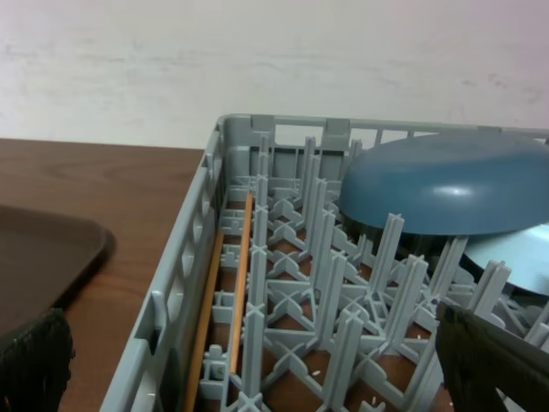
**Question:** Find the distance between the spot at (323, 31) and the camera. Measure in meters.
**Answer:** 0.522 m

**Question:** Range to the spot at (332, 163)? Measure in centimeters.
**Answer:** 49.7 cm

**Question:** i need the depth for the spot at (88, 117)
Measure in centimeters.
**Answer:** 58.9 cm

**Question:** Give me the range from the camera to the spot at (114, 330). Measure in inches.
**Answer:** 11.6 in

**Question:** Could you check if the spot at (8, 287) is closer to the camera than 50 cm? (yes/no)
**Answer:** yes

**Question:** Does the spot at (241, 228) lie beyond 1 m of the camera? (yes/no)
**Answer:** no

